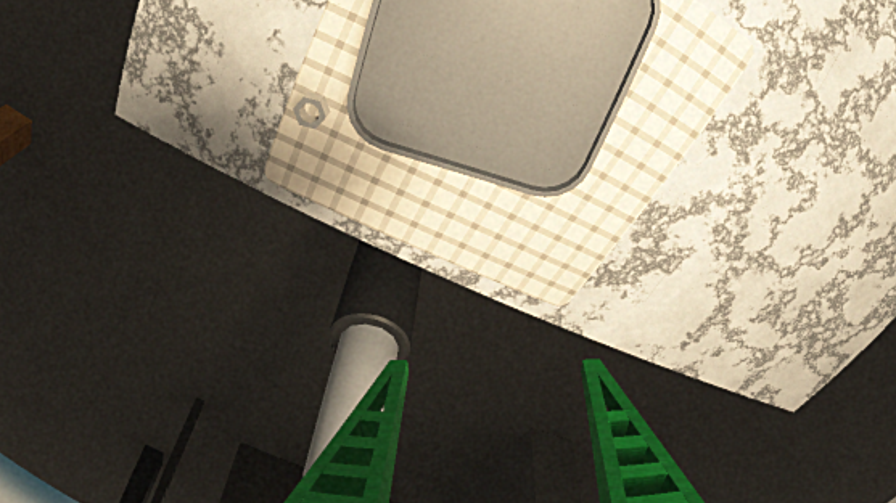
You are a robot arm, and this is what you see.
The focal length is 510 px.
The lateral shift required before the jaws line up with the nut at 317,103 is 14.2 cm to the left.
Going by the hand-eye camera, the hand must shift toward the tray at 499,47 up.
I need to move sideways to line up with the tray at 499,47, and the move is 0.4 cm to the right.
